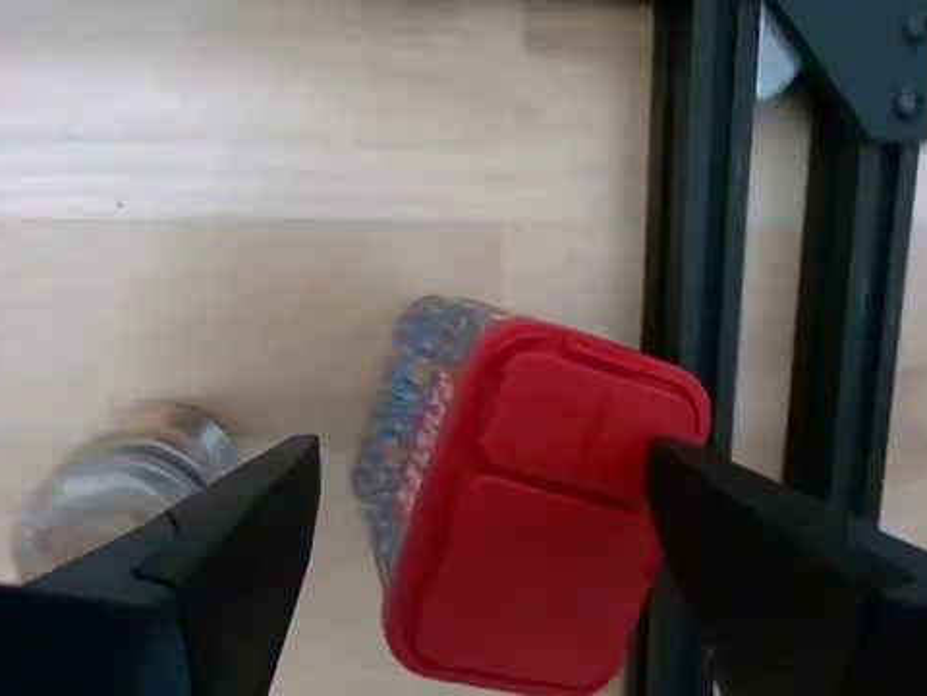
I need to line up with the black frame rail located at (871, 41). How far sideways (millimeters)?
Looks like 111 mm to the right.
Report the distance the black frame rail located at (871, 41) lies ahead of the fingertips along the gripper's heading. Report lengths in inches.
4 in along the approach axis.
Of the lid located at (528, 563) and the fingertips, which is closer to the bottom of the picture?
The lid located at (528, 563) is nearer the bottom of the picture than the fingertips.
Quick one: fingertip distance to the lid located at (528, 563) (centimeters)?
My estimate: 2 cm.
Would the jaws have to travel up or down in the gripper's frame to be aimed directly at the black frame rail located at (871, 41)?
Shift up.
